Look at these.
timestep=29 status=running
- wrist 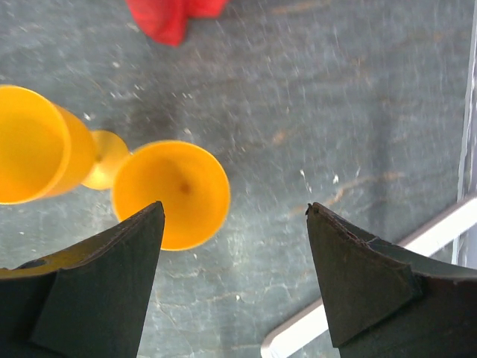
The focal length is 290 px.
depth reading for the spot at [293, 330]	15 in
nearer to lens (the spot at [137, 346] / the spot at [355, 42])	The spot at [137, 346]
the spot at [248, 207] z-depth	15 in
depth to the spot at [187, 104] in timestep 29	15 in
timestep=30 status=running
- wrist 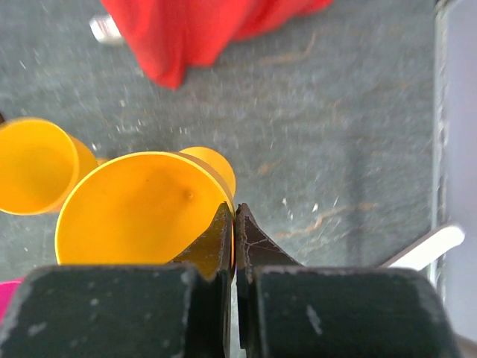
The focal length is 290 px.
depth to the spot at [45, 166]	12 in
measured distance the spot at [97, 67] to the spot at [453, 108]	22 in
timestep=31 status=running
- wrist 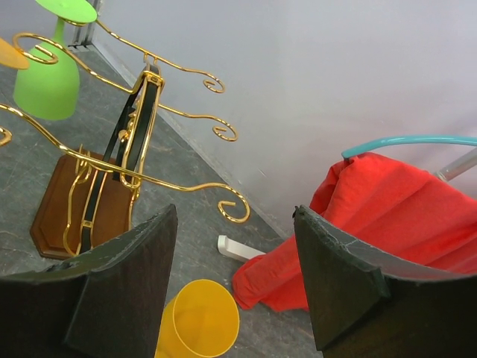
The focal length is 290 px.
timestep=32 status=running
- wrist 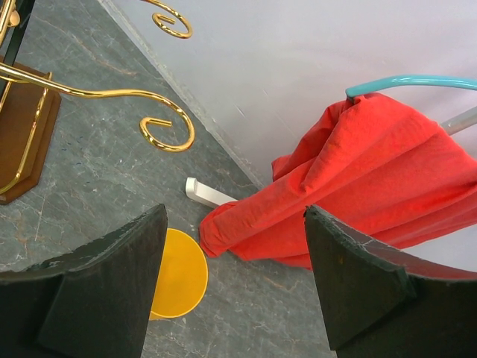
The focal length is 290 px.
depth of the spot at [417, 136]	12 in
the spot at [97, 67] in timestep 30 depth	17 in
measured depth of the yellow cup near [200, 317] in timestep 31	15 in
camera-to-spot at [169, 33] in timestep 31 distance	26 in
